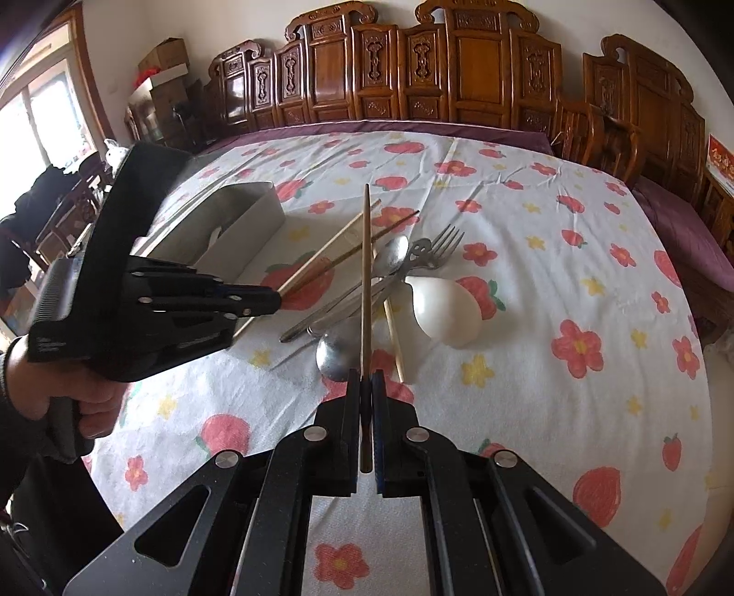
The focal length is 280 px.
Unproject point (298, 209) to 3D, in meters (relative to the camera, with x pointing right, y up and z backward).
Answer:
(-0.093, 0.139, -0.371)

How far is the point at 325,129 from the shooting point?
104.7 cm

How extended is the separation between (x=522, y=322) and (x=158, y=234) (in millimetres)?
599

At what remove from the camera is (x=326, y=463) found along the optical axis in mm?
70

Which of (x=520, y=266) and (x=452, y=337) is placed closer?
(x=452, y=337)

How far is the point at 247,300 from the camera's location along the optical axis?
0.180 metres

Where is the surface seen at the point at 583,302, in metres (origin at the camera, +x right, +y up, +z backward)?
(0.208, 0.007, -0.212)

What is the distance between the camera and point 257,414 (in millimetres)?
192

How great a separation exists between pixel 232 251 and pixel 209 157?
737 millimetres

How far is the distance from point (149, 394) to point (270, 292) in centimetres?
17.2

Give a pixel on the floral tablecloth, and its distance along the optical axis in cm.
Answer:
(574, 257), 24.9 cm

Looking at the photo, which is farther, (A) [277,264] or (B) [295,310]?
(A) [277,264]

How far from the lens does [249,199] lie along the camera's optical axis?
36.4 centimetres

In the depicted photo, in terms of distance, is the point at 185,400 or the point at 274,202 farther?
the point at 274,202

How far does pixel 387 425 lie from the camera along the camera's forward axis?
0.084m

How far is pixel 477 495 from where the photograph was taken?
6.2cm

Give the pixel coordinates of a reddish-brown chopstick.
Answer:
(366, 275)

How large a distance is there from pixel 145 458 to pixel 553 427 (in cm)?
33.3

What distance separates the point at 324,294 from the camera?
26.0cm
